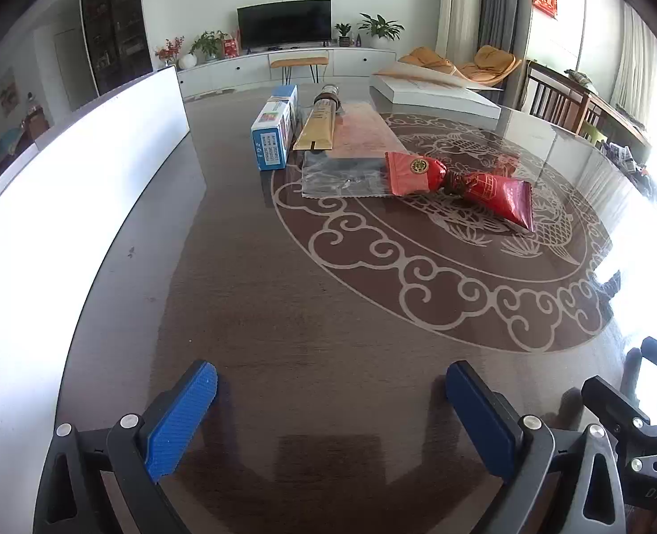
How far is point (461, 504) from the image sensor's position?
71 mm

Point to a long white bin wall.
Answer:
[68,190]

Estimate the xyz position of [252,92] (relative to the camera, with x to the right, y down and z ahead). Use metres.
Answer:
(-0.137, -0.321, 0.418)

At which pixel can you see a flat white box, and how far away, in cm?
[434,94], 34.5 cm

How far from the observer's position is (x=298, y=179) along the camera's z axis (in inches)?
8.24

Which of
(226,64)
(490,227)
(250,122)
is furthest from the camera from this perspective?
(226,64)

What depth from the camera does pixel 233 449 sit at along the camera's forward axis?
0.091 meters

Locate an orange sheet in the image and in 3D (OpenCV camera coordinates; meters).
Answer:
(358,154), at (0.025, -0.093, 0.214)

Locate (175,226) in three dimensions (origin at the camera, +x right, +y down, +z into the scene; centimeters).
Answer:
(-11.2, -3.1, 17.9)

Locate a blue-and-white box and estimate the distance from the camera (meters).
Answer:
(276,129), 0.190 meters

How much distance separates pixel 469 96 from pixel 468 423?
49.4cm

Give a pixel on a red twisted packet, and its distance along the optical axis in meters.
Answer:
(465, 181), 0.176 meters

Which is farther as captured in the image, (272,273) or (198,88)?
(198,88)

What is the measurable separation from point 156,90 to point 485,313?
0.354 m

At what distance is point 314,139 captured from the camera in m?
0.225

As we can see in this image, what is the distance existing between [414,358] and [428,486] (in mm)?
60

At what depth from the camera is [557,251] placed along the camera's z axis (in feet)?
0.536

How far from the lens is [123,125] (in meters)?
0.167

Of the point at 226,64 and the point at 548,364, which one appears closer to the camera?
the point at 548,364

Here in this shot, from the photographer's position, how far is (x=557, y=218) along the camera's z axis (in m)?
0.192

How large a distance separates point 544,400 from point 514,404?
2.2 centimetres

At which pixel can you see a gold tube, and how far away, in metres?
(319, 125), 0.235 metres

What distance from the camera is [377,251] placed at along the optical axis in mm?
159
